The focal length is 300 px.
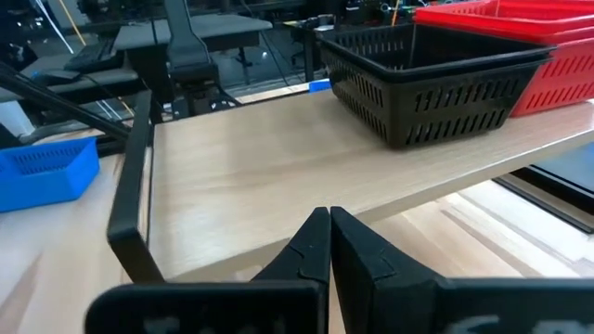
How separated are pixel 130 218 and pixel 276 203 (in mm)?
76

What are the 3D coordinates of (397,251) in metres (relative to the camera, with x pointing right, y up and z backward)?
(0.022, -0.020, -0.072)

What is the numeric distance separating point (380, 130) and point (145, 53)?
96.4cm

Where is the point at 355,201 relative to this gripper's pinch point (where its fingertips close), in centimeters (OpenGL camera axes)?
(1.8, 0.0, -6.1)

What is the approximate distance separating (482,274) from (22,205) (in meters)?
0.622

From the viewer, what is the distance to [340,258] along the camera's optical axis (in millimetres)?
86

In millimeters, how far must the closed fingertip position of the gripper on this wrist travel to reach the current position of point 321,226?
23

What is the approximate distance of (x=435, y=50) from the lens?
275 mm

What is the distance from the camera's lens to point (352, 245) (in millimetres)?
75

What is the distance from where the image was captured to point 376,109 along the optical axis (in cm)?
20.6

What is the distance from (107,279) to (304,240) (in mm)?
352

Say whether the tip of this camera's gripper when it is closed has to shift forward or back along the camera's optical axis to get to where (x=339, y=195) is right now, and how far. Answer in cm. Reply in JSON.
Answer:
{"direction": "forward", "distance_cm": 6.7}

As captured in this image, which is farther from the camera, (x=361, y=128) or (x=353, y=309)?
(x=361, y=128)

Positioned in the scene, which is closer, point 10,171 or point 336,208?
point 336,208

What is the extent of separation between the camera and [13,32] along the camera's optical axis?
268.6cm

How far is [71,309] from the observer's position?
0.996ft

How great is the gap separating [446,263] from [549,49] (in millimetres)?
214

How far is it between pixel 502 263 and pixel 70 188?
58.1 cm

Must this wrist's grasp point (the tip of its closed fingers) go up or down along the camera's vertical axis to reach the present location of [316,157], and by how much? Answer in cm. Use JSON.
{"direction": "up", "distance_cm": 2.7}

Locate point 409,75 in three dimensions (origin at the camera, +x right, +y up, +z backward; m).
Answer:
(0.058, 0.051, -0.167)

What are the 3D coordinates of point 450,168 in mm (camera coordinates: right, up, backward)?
(92, 0, -190)

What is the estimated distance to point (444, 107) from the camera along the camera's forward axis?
18.9cm

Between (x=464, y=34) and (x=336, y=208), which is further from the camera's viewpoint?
(x=464, y=34)

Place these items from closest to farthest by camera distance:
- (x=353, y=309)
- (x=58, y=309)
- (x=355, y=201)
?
(x=353, y=309), (x=355, y=201), (x=58, y=309)

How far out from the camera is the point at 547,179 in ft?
1.292

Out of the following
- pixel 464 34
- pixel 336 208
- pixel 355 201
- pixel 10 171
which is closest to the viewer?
pixel 336 208

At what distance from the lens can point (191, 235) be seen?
158 millimetres
